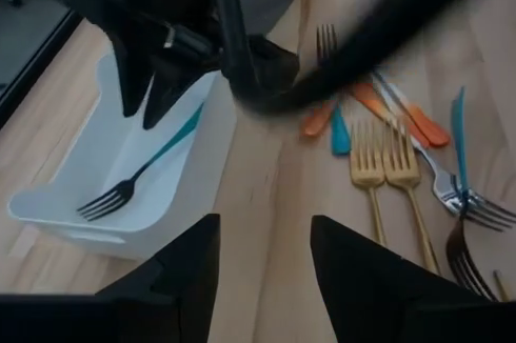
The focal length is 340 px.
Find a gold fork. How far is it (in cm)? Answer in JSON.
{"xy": [368, 176], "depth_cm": 28.5}
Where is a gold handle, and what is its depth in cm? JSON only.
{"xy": [429, 254], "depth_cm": 24.1}
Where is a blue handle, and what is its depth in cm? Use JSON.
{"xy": [339, 130], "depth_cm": 31.9}
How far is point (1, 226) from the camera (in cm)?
35.1
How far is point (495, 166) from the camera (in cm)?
26.7
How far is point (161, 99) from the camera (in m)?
0.240
